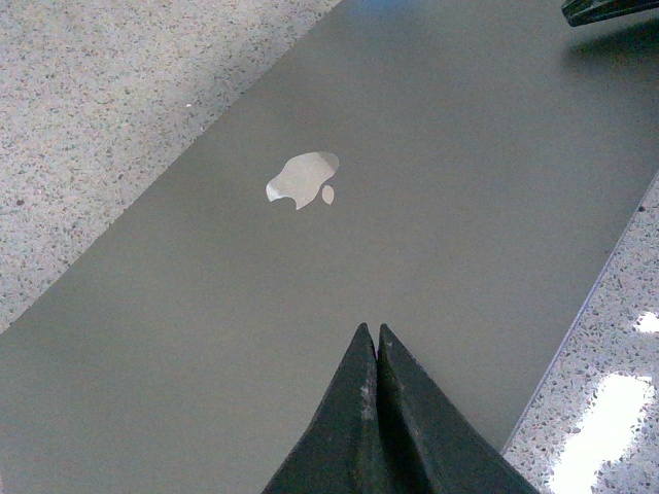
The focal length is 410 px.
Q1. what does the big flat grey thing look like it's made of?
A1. It looks like smooth matte metal.

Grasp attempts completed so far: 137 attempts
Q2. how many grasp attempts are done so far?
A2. 137 attempts

Q3. Give me the direct distance from the point at (335, 236) to the pale apple logo seen at (301, 180). Tell me briefly.
A3. Roughly 4.1 centimeters in a straight line.

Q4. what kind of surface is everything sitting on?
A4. a pale speckled tabletop or counter

Q5. Is it the case that the lid seen at (207, 341) lies farther from the camera than the pale apple logo seen at (301, 180)? Write 1 for yes and 0 for no.
A5. 0

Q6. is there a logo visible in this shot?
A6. Yes, there's a shiny apple-shaped logo.

